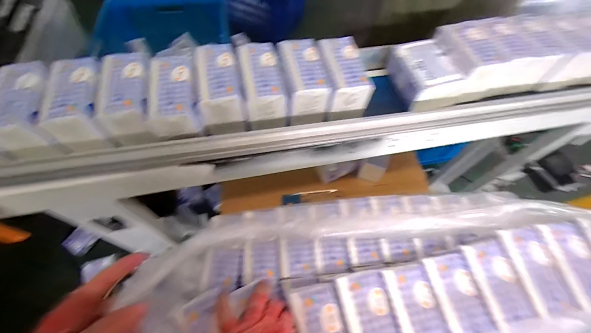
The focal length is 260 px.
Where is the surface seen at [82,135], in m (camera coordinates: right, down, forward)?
(-0.311, -0.045, 0.380)

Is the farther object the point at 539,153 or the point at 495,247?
the point at 539,153

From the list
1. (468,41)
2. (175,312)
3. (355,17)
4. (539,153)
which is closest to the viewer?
(175,312)

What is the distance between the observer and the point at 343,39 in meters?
0.44

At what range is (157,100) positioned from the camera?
36.2 cm

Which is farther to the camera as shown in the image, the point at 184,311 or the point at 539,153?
the point at 539,153

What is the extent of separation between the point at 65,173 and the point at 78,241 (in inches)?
37.71

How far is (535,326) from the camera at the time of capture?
0.33 m

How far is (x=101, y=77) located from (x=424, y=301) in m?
0.56

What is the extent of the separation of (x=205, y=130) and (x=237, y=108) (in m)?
0.06

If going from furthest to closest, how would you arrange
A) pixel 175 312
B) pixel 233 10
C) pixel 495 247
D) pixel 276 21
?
pixel 276 21
pixel 233 10
pixel 495 247
pixel 175 312

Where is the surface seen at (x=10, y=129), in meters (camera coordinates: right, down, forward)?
(-0.384, -0.050, 0.350)

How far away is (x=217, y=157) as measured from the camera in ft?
1.38

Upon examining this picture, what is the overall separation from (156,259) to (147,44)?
4.331 feet

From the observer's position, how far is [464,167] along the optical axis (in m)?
1.12

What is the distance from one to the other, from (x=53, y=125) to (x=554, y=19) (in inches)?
34.10

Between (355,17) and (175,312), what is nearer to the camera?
(175,312)

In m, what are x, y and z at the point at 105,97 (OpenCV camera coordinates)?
(-0.261, -0.094, 0.356)

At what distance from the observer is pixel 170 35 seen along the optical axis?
4.372ft

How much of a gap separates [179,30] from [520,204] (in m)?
1.57

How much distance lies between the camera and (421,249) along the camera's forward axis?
1.520 ft

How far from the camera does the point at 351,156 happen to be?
0.51 m

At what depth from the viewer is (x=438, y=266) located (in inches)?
14.31
